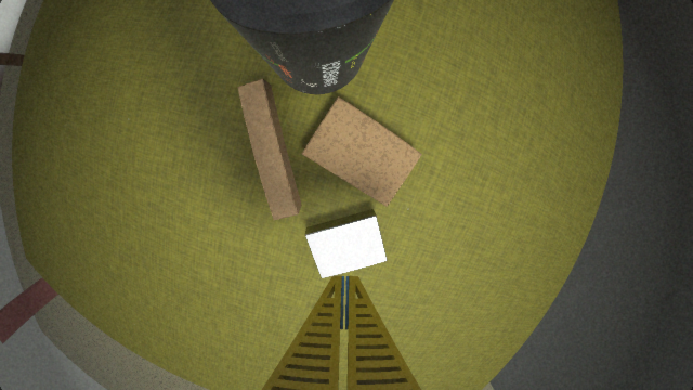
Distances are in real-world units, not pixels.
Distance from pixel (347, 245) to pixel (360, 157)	2.6 inches
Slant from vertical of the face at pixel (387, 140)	90 deg
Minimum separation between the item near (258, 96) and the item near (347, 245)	0.7 inches
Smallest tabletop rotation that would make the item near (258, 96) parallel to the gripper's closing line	76 deg
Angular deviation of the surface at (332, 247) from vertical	90 deg
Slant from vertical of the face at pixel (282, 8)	90 deg
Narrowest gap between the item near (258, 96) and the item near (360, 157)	0.5 inches
